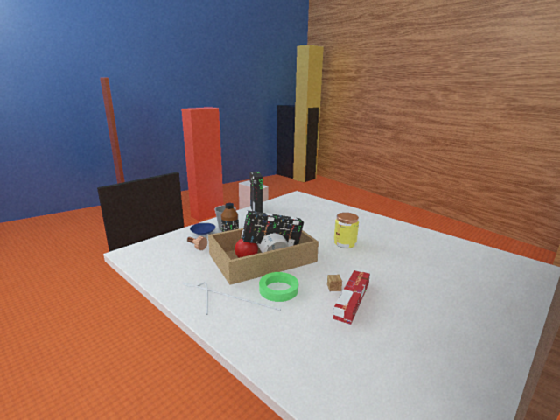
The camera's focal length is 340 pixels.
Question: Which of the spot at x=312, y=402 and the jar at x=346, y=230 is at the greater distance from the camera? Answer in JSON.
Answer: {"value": "jar at x=346, y=230"}

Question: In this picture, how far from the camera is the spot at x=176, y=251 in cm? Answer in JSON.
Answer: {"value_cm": 115.5}

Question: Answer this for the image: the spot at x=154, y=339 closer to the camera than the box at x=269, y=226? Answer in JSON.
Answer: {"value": false}

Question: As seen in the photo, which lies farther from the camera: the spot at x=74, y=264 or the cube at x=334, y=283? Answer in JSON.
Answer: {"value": "spot at x=74, y=264"}

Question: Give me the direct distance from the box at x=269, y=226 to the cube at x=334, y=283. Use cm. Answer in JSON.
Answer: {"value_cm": 26.2}

